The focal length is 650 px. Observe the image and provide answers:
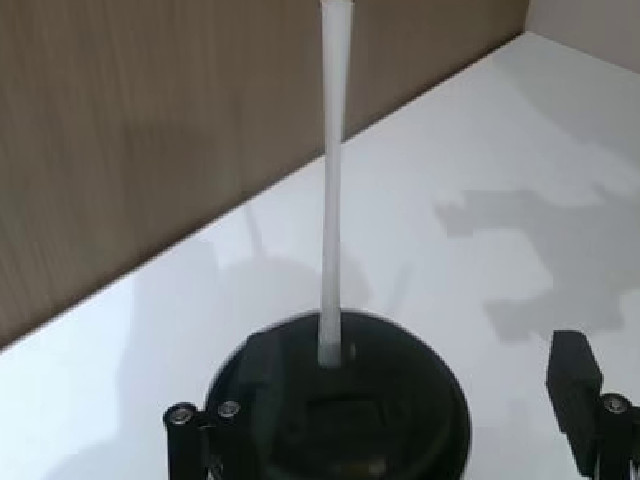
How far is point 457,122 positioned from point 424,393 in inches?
14.55

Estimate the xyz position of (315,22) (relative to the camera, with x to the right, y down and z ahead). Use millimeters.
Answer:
(-2, -136, 403)

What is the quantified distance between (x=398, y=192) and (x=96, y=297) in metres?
0.212

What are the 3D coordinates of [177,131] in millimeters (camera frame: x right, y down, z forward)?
(-76, -59, 359)

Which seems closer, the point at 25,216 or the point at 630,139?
the point at 25,216

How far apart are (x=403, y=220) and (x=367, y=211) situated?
0.026 metres

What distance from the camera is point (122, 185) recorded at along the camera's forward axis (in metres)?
0.349

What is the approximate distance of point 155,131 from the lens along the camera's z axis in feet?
1.139

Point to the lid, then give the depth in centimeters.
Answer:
(363, 398), 21.7 centimeters

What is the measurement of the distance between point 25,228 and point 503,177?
1.085ft

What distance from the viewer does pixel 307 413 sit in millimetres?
212

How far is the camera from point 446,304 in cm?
38.9

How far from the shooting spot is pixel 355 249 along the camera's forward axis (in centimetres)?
41.9

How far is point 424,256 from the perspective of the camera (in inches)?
16.48

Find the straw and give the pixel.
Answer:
(332, 185)

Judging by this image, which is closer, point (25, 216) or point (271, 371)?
point (271, 371)

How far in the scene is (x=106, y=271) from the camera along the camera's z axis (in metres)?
0.372

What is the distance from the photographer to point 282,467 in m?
0.197

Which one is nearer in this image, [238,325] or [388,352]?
[388,352]
